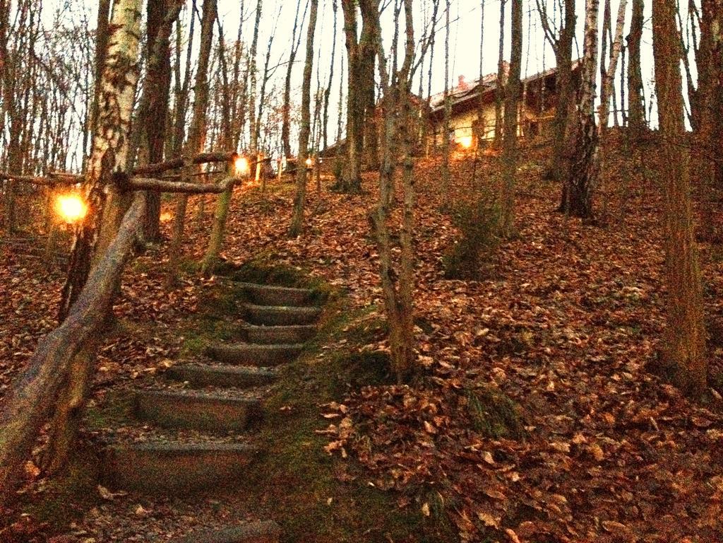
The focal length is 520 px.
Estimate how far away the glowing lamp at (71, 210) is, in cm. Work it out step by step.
Edge pixels: (54, 208), (87, 208)
True span ≈ 28.3 cm
Span in the image = 87 − 54 = 33 px
Depth = focal length × true span / span in the image = 520 × 28.3 / 33 = 445.9 cm
